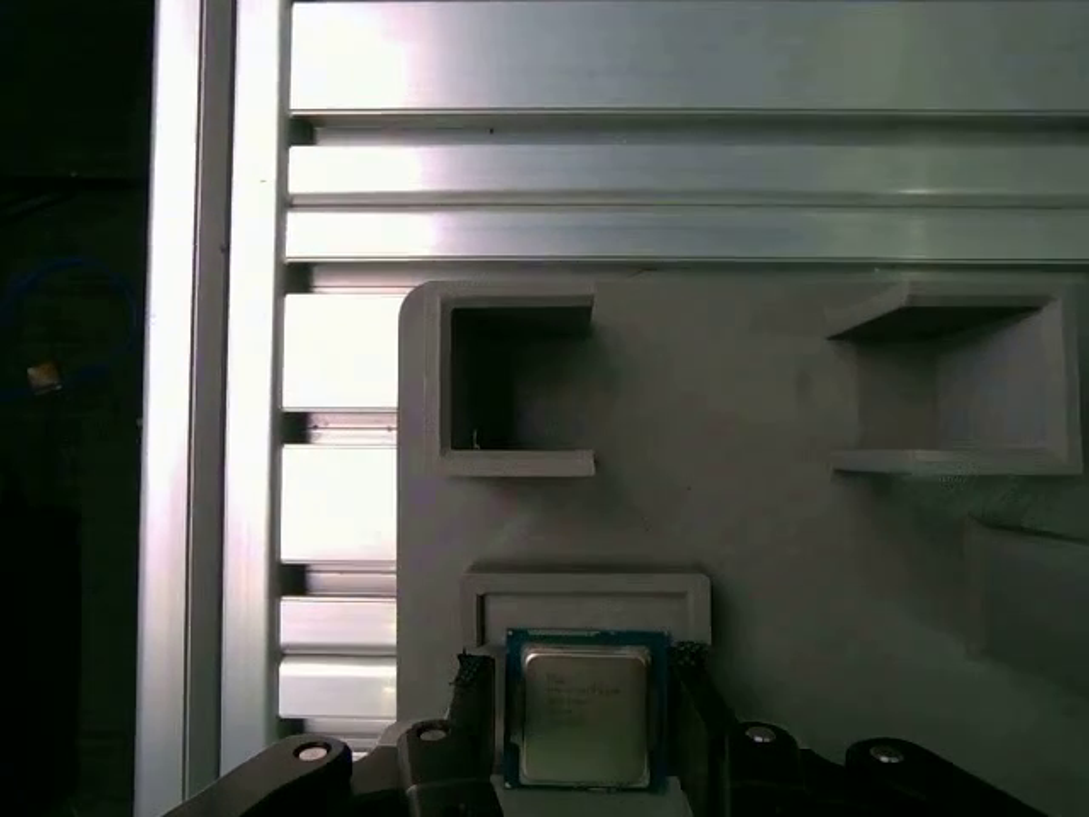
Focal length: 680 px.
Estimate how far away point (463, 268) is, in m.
0.179
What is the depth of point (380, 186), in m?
0.181
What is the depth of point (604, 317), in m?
0.171
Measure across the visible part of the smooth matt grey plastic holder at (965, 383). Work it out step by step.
True span ≈ 3.7 cm
Edges: (955, 285), (955, 474)
Span in pixels = 474 - 285 = 189 px
